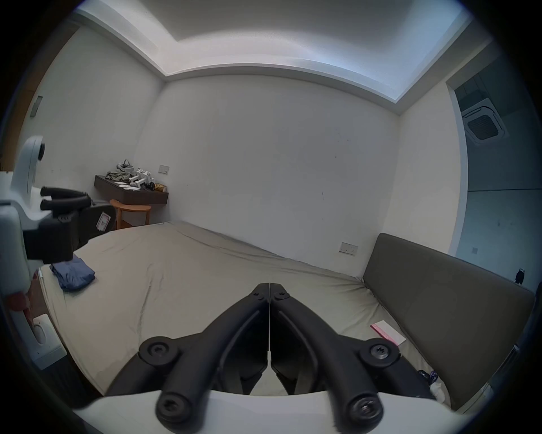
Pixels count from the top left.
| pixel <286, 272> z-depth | 1.15 metres |
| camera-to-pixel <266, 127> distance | 1.42 metres |
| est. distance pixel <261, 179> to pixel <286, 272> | 0.85 metres |
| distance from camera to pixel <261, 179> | 1.46 metres |
